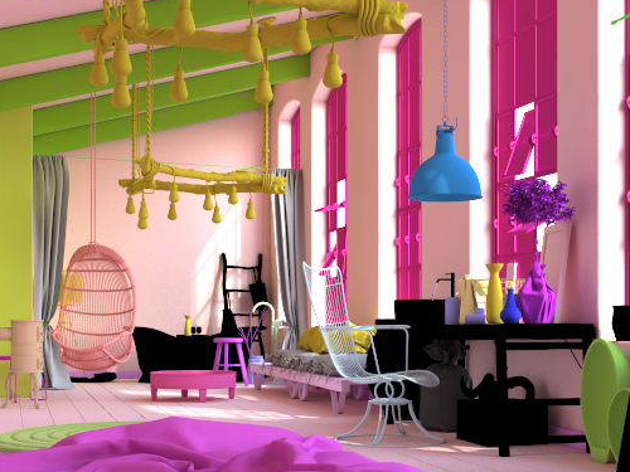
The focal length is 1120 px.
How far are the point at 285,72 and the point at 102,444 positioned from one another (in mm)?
10735

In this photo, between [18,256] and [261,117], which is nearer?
[18,256]

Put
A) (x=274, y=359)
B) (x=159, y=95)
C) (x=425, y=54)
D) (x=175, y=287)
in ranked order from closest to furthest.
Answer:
1. (x=425, y=54)
2. (x=274, y=359)
3. (x=159, y=95)
4. (x=175, y=287)

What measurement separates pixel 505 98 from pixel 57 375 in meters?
6.73

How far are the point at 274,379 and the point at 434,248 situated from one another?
15.1 ft

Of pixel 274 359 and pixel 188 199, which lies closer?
pixel 274 359

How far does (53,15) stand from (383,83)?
143 inches

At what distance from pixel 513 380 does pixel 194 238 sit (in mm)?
8647

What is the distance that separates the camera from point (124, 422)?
8439mm

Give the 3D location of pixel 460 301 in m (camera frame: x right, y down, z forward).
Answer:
(1.06, 0.48, 8.09)

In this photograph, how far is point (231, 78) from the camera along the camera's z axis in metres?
13.7

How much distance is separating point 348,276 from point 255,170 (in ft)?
13.7

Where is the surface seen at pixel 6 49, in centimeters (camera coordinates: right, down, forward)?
(-246, -148, 908)

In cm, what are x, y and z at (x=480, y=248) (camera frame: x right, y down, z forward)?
(134, 10, 906)

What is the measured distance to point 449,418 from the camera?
8.17 meters

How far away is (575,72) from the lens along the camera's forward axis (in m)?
7.41

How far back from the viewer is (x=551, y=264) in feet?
24.6

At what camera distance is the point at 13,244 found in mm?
11876

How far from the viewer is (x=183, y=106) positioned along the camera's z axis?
51.2 feet

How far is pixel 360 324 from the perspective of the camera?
1177 centimetres

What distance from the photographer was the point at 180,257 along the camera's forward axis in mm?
15613

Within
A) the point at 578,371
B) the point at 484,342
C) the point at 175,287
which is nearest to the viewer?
the point at 578,371

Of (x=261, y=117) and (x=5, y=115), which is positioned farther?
(x=261, y=117)
